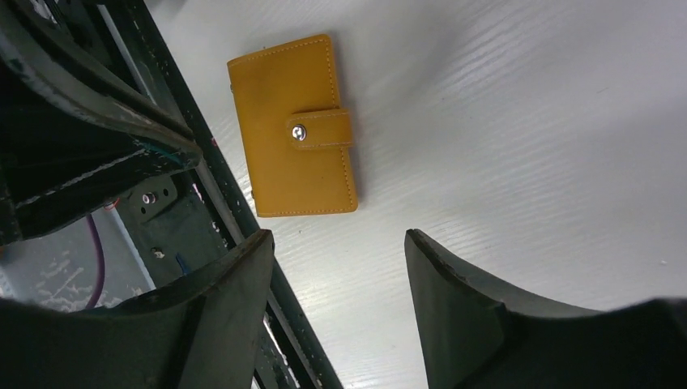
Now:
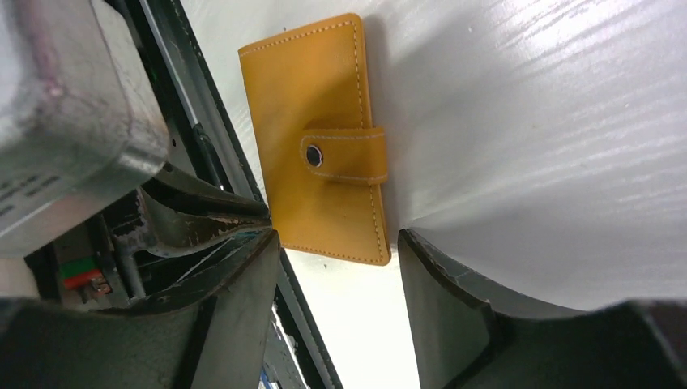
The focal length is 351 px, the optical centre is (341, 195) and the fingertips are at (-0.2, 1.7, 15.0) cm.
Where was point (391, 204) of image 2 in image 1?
[355, 166]
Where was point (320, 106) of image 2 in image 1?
[299, 98]
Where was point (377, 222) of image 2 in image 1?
[348, 177]
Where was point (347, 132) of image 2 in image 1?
[324, 112]
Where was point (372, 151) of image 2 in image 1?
[344, 123]
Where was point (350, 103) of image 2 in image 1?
[324, 94]
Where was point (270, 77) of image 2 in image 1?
[255, 80]
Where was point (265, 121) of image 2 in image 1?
[252, 112]
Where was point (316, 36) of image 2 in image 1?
[293, 50]
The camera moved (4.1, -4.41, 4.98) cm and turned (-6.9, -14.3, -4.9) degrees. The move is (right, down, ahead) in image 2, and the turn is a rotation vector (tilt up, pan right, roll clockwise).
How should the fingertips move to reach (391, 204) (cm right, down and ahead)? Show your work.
In image 1: (355, 166)
Lens distortion: small
Without the rotation = (355, 166) rotated by (6.9, 14.3, 4.9) degrees = (451, 126)
Disparity in y = 126 − 204 = -78 px
Pixels from centre = 126 − 195 = -69 px
Depth = (focal length × move down − pixels from centre × move ahead) ÷ disparity = (351 × (-4.41) − (-69) × 4.98) ÷ (-78) = (-1547.91 − (-343.62)) ÷ (-78) = -1204.29 ÷ (-78) = 15.4 cm
Right of the camera = (x − centre x) × depth ÷ focal length = (391 − 341) × 15.4 ÷ 351 = 2.2 cm
Down from the camera = (y − centre y) × depth ÷ focal length = (204 − 195) × 15.4 ÷ 351 = 0.4 cm
Offset = (right, down, depth) − fingertips = (2.2, 0.4, 15.4) − (-0.2, 1.7, 15.0) = (2.4, -1.3, 0.4) cm
Would closing now pinch that exact spot? maybe
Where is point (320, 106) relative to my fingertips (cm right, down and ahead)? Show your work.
In image 1: (299, 98)
Lens distortion: small
Without the rotation = (299, 98) rotated by (6.9, 14.3, 4.9) degrees = (398, 50)
Disparity in x = 398 − 320 = 78 px
Pixels from centre = 398 − 341 = 57 px
Depth = (focal length × move right − pixels from centre × move ahead) ÷ disparity = (351 × 4.1 − 57 × 4.98) ÷ 78 = (1439.1 − 283.86) ÷ 78 = 1155.24 ÷ 78 = 14.8 cm
Right of the camera = (x − centre x) × depth ÷ focal length = (320 − 341) × 14.8 ÷ 351 = -0.9 cm
Down from the camera = (y − centre y) × depth ÷ focal length = (106 − 195) × 14.8 ÷ 351 = -3.8 cm
Offset = (right, down, depth) − fingertips = (-0.9, -3.8, 14.8) − (-0.2, 1.7, 15.0) = (-0.7, -5.5, -0.2) cm
Would closing now pinch that exact spot? no
